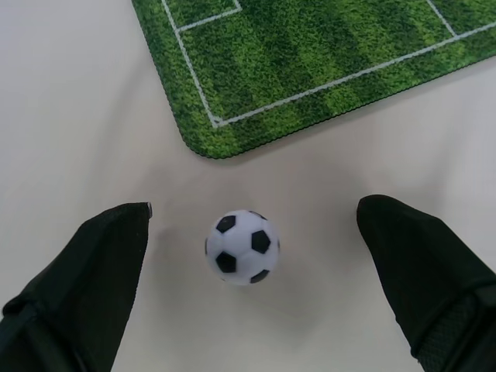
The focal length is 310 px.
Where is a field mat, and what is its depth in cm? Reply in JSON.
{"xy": [310, 54], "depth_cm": 12.2}
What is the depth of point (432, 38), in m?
0.123
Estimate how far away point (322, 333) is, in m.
0.095
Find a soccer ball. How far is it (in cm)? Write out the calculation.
Location: (242, 246)
Endpoints: (217, 219), (268, 274)
Apparent size = sqrt((268 - 217)^2 + (274 - 219)^2) = 75 px
Physical size: about 2.3 cm
Depth = focal length * physical size / apparent size = 310 * 2.3 / 75 = 9.5 cm
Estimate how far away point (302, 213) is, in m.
0.108
